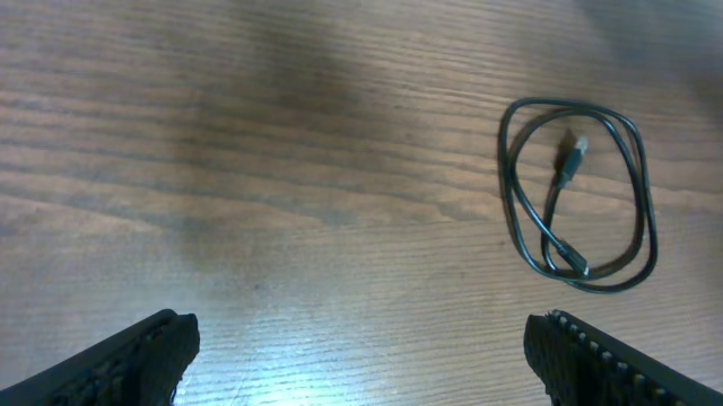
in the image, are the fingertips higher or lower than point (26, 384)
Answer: Higher.
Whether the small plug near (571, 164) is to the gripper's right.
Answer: Yes.
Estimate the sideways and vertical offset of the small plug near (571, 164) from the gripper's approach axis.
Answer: 15.5 cm to the right; 2.1 cm down.
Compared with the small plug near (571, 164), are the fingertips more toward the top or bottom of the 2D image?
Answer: Bottom.
